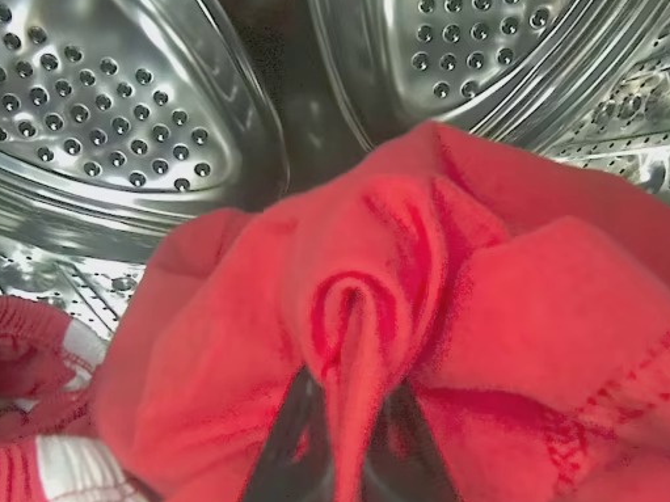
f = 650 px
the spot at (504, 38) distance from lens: 334 mm.
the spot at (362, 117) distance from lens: 358 mm.
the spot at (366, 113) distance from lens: 357 mm.
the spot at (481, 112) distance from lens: 354 mm.
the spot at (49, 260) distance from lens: 340 mm.
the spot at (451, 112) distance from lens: 356 mm.
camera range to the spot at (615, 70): 315 mm.
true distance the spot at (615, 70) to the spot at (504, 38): 58 mm.
